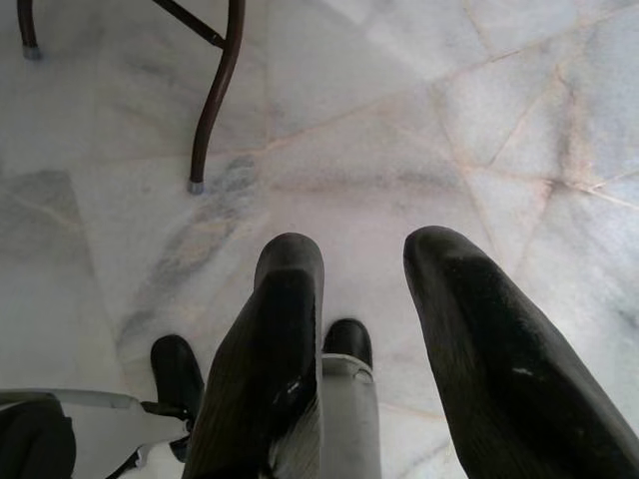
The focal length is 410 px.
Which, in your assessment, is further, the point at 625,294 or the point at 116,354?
the point at 116,354

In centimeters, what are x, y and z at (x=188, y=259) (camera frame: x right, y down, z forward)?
(-21.0, 3.8, 65.0)

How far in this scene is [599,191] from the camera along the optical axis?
60.0cm

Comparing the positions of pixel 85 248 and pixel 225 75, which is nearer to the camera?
pixel 225 75

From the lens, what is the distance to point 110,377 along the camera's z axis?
652mm

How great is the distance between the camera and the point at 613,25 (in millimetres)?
623

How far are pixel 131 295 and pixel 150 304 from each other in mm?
36

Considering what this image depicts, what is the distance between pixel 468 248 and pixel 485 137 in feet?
1.99

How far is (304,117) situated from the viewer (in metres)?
0.65

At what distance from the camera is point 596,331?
583 millimetres

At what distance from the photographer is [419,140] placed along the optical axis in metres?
0.63

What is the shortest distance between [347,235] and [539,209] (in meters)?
0.29

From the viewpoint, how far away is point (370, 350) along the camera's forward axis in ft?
1.99

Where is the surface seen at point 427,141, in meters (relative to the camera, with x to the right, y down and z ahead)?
(0.171, -0.149, 0.629)

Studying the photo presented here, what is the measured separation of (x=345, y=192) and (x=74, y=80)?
0.55m

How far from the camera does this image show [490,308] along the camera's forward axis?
0.06 meters

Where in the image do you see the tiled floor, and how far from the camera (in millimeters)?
[400, 120], 637 millimeters
